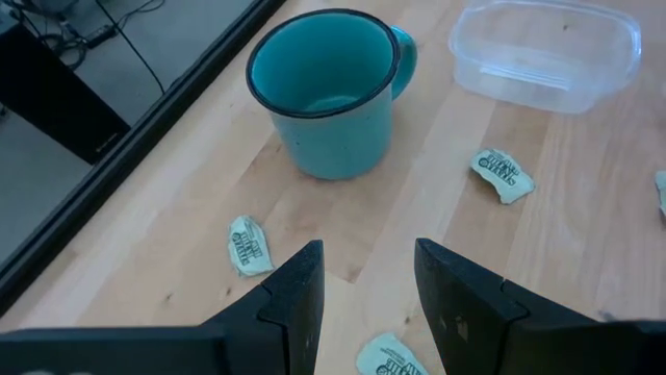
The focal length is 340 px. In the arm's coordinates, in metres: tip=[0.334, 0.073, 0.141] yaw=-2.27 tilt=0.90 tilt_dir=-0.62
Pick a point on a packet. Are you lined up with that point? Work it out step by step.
Packet: at (390, 357)
Spot straight below the gripper: (371, 328)
Error right in the image ≈ 0.012 m
Error up in the image ≈ -0.019 m
Image right, in the arm's axes = (cos(yaw), sin(yaw)) = (cos(-2.27), sin(-2.27)) = (-0.644, -0.765)
Image up, in the arm's axes = (-sin(yaw), cos(yaw)) = (0.765, -0.644)
Move = error right × image right + error up × image up = 0.012 × (-0.644, -0.765) + (-0.019) × (0.765, -0.644) = (-0.022, 0.003) m
Goal = tip + move = (0.334, 0.073) + (-0.022, 0.003) = (0.312, 0.076) m
Length of the move = √((-0.022)² + 0.003²) = 0.022 m
Lined up (within 0.02 m)? 0.022 ≥ 0.02, so no
